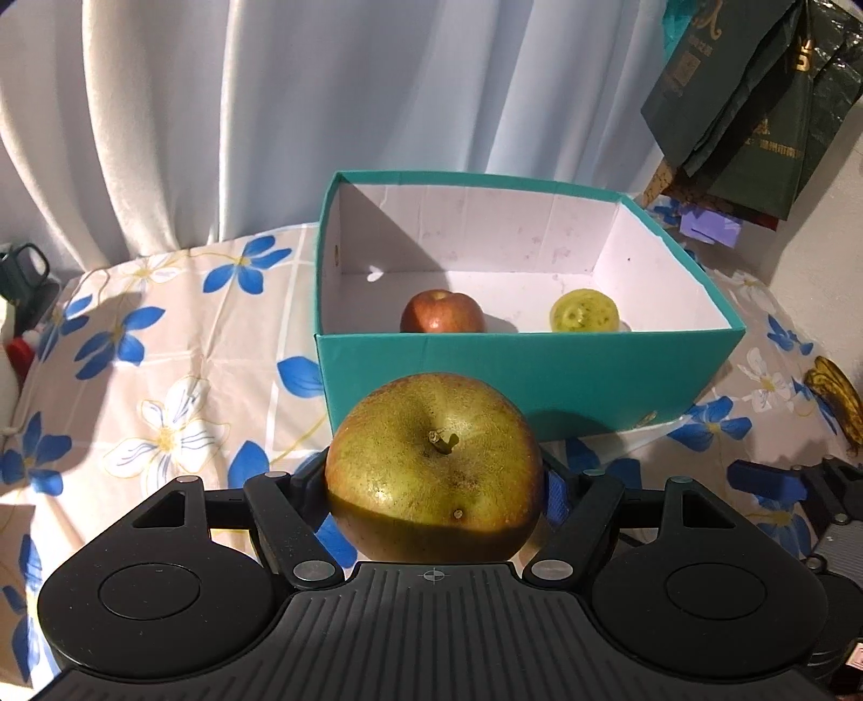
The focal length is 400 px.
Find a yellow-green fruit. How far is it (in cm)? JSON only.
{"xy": [583, 311], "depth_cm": 29.6}
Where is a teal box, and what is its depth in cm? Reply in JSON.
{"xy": [529, 377], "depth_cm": 21.2}
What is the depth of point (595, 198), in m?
0.358
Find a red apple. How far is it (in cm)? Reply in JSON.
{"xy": [443, 316], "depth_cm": 27.3}
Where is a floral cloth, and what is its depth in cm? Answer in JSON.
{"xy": [161, 377], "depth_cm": 27.4}
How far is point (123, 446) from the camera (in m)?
0.228
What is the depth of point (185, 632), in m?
0.041
